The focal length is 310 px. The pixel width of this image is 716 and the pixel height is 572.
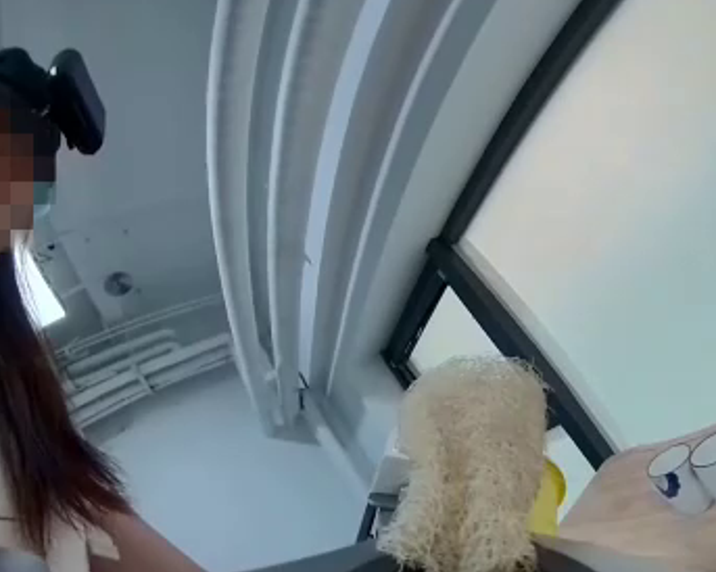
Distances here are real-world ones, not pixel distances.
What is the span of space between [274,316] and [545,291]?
46.78 inches

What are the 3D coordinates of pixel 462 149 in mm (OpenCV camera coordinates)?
(314, -466, 1021)

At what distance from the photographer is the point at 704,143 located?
0.490 m

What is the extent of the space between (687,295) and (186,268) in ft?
9.599

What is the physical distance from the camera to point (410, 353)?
1.839 meters

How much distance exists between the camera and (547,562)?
0.163 ft

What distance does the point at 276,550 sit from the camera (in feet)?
6.258

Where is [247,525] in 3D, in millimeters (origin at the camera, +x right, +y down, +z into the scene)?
(-968, 1682, 2020)

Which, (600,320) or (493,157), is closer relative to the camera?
(600,320)

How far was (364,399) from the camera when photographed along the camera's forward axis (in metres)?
1.837

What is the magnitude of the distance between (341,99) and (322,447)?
226.9 cm

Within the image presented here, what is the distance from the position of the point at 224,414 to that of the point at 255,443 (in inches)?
14.48

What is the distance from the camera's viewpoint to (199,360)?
2.649 metres

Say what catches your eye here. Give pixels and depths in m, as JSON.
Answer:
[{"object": "cup", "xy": [677, 483], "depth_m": 0.209}, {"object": "scrubber", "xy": [470, 458], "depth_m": 0.082}]

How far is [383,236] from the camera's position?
1.224 meters

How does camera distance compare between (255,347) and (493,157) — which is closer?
(493,157)

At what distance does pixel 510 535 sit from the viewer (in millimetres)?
61

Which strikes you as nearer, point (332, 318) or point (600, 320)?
point (600, 320)
